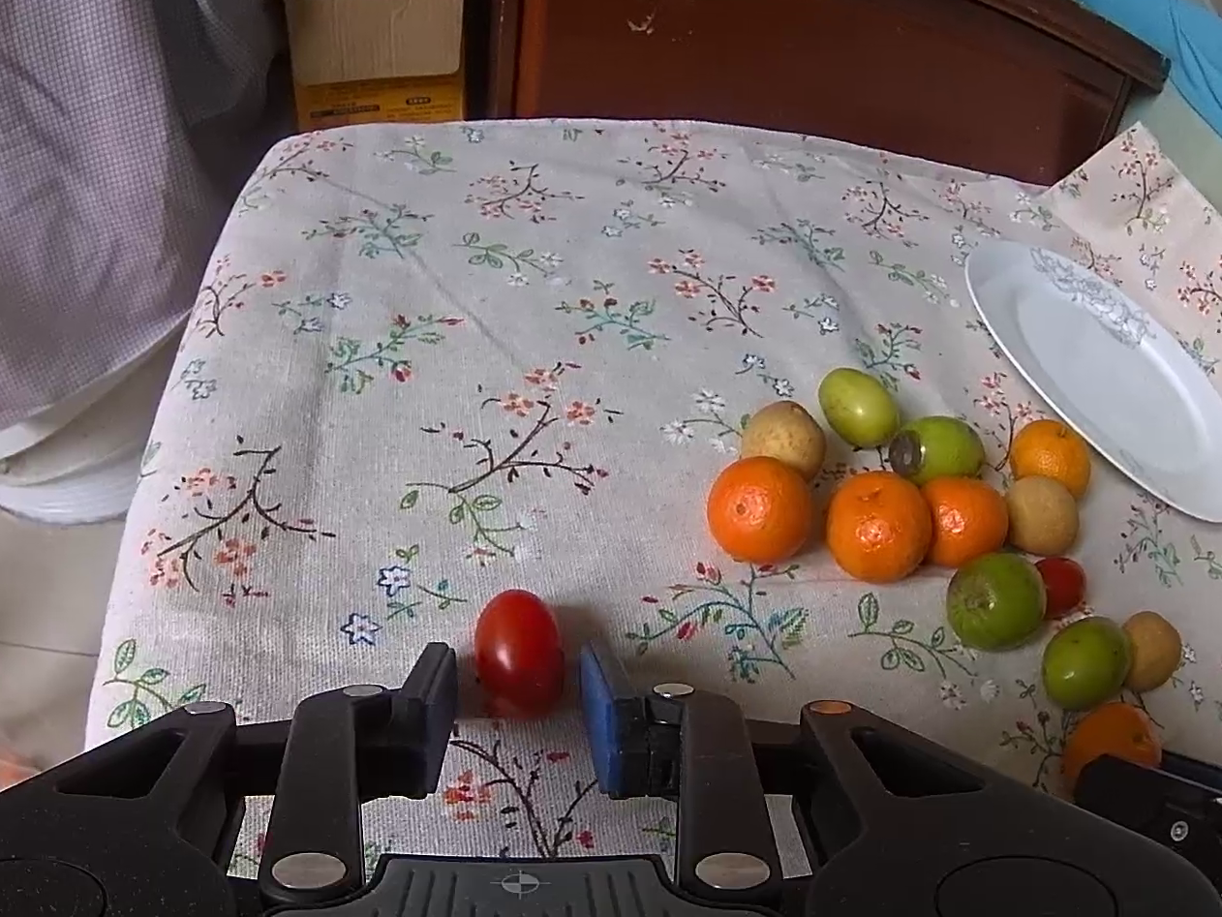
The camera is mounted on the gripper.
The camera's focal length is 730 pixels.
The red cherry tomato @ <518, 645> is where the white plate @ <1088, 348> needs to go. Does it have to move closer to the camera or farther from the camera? Closer
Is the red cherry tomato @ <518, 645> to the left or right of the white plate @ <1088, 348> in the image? Left
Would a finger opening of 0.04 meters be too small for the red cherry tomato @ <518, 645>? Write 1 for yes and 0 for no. 0
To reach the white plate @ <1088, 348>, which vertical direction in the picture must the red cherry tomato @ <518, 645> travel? Up
